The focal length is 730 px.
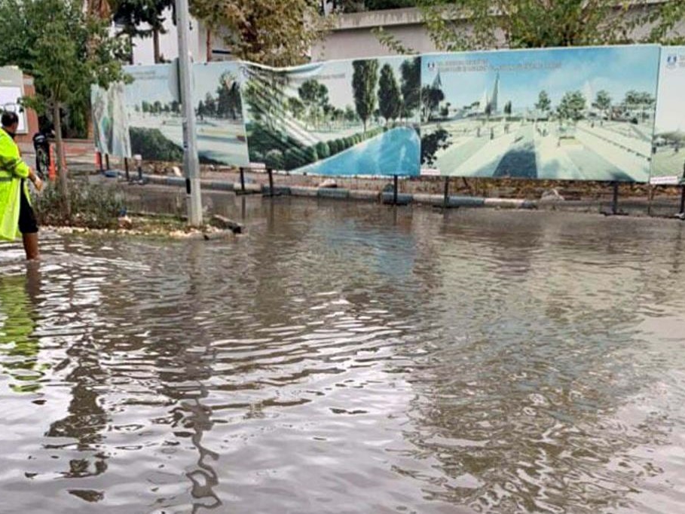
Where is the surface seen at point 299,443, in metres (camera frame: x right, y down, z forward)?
(-0.25, 1.07, 4.21)

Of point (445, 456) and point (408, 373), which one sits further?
point (408, 373)

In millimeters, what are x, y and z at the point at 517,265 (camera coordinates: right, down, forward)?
(2193, 109, 9172)

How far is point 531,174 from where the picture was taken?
45.9 ft

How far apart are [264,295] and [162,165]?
1437 cm

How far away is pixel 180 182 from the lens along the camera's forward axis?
62.5ft

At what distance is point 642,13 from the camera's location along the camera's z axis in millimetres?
17719

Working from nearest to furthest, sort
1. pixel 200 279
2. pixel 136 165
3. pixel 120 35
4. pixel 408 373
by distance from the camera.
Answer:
pixel 408 373 → pixel 200 279 → pixel 120 35 → pixel 136 165

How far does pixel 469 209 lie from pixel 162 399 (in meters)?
10.7

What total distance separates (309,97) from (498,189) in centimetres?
461

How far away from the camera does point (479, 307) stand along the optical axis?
7134mm

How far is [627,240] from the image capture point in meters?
10.9

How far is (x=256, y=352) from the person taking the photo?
5781 millimetres

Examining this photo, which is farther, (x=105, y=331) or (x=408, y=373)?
(x=105, y=331)

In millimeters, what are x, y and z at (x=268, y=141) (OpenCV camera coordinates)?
(-1684, -2640, 16754)

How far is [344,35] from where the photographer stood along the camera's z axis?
30.7 meters

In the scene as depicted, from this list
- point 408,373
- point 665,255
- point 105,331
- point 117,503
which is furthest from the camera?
point 665,255

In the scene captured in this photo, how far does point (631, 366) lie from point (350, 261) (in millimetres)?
4501

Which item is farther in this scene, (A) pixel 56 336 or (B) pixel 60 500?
(A) pixel 56 336

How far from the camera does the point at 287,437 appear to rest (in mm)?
4281

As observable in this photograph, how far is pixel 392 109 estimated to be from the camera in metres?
15.0

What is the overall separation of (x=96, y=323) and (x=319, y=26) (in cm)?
2200

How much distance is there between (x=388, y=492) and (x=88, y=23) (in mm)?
10610
